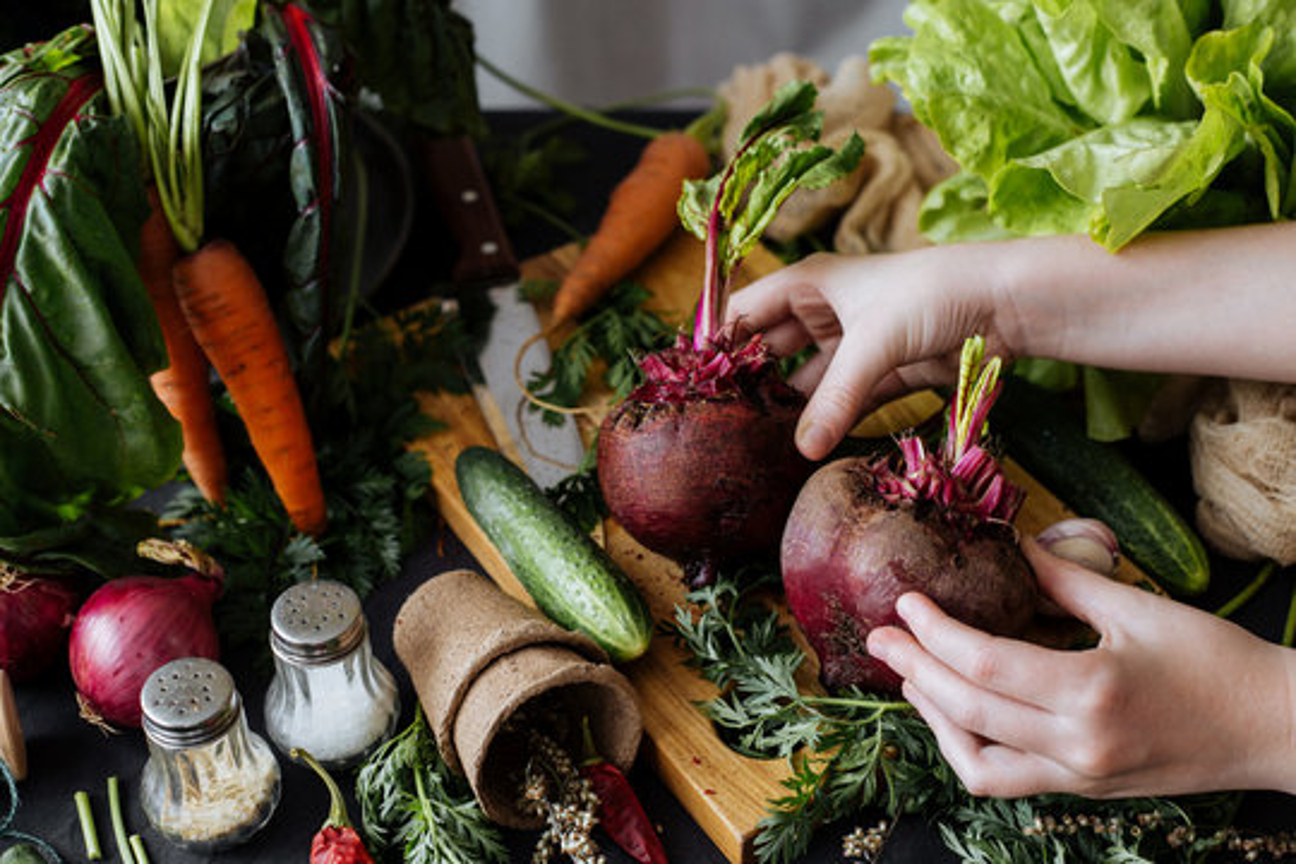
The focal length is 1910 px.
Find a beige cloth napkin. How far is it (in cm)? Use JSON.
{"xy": [879, 171], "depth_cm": 88.8}
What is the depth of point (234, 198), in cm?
75.3
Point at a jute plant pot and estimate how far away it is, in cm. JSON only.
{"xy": [505, 682], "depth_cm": 66.1}
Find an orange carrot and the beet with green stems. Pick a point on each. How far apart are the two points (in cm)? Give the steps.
Orange carrot: at (183, 361), depth ≈ 75.3 cm
Beet with green stems: at (718, 380), depth ≈ 70.8 cm
Offset in the image plane ≈ 20.9 cm
Depth offset = 75.3 - 70.8 = 4.5 cm
Total distance = √(offset in the image plane² + depth offset²) = √(20.9² + 4.5²) = 21.4 cm
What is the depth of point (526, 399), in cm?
81.1
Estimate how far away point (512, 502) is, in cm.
74.0
